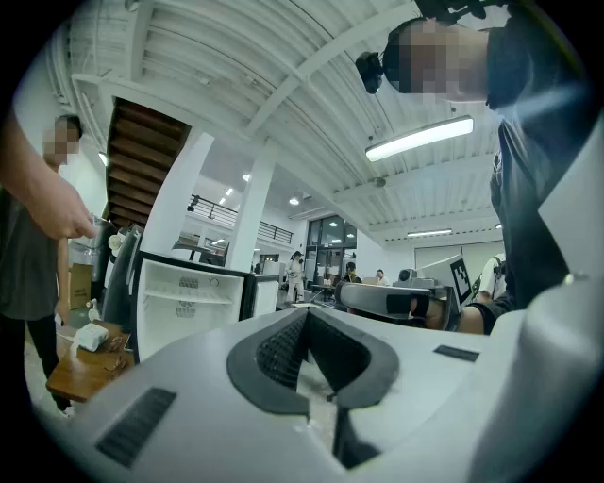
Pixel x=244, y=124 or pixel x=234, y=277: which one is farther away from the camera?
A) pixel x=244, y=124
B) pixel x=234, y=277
A
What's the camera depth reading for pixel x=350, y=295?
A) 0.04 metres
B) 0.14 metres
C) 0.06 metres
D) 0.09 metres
B
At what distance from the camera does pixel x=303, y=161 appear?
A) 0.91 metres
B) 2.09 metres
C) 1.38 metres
B
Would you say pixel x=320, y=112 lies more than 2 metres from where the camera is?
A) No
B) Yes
A
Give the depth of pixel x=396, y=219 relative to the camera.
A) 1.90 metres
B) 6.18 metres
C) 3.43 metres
C
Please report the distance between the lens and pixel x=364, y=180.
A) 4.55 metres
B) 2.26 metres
B
